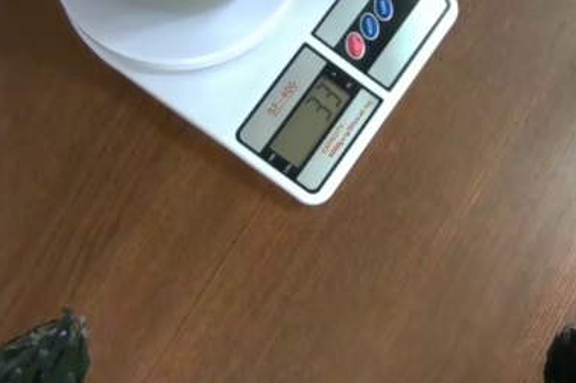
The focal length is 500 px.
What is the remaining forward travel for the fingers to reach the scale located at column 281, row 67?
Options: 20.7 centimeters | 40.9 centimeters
20.7 centimeters
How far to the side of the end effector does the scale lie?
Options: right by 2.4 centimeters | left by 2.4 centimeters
left by 2.4 centimeters
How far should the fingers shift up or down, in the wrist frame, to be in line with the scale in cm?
up by 0.5 centimeters
